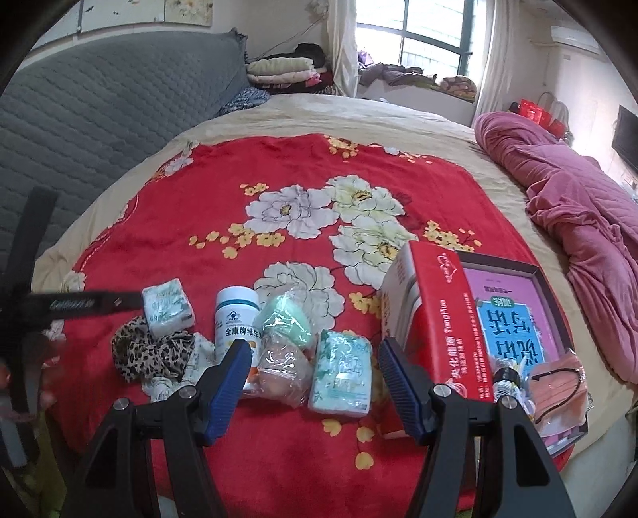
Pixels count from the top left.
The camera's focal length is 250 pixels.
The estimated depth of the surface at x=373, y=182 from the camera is 47.7 centimetres.
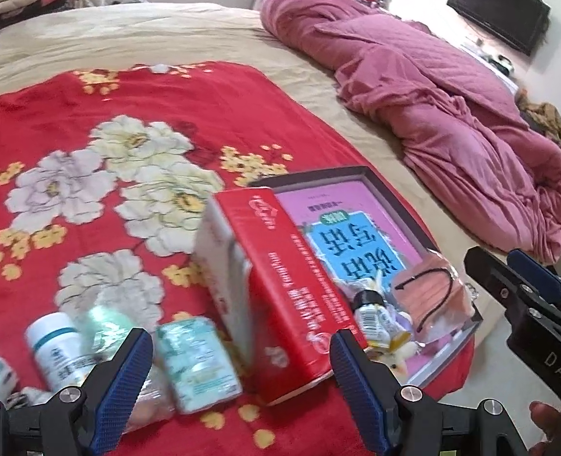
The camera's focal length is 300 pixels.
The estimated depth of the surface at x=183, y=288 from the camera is 28.0 centimetres.
